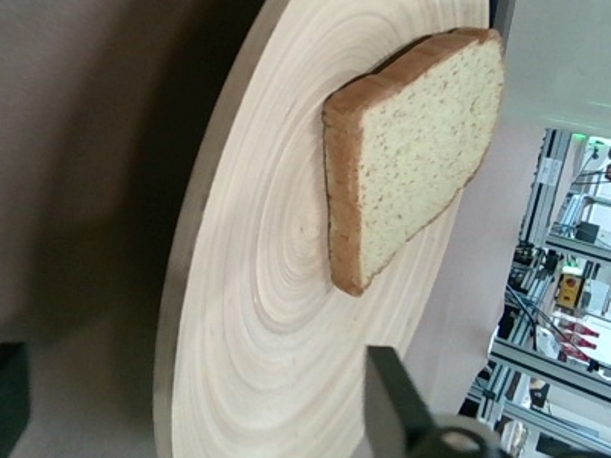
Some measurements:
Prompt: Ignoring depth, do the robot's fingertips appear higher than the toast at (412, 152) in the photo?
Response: no

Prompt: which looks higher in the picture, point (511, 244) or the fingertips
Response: point (511, 244)

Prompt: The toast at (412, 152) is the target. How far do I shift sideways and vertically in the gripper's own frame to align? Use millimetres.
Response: right: 96 millimetres, then up: 54 millimetres

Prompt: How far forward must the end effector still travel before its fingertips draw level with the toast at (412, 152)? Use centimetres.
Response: around 12.4 centimetres

